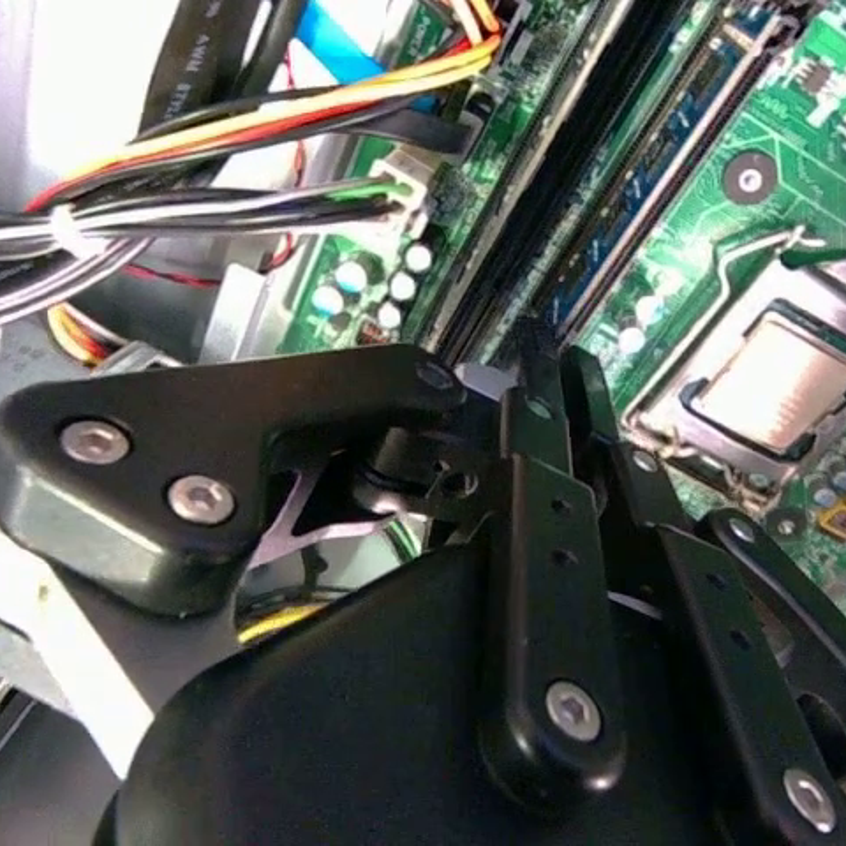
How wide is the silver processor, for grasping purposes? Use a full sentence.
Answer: The estimated width of the silver processor is 1.3 inches.
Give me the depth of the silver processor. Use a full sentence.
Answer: From where the picture was taken, the silver processor is about 6.9 inches away.
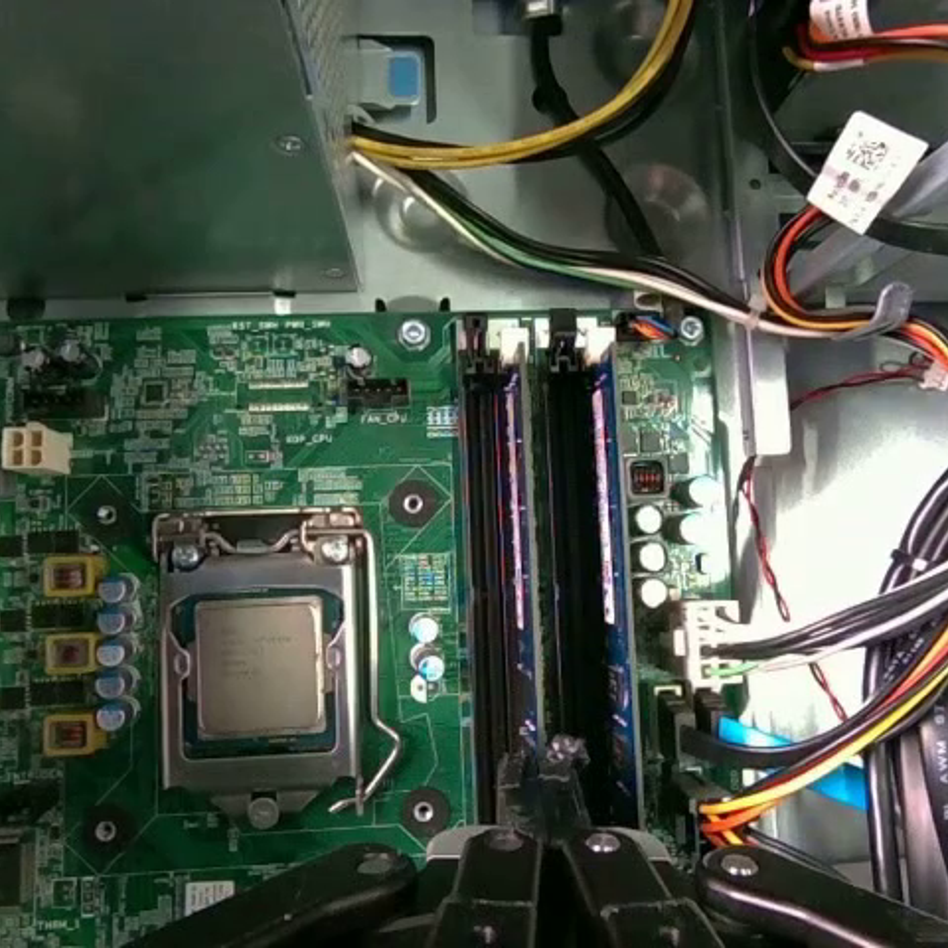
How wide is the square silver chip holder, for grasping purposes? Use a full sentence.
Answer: The estimated width of the square silver chip holder is 2.0 inches.
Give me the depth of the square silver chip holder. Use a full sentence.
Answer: From where the picture was taken, the square silver chip holder is about 7.3 inches away.
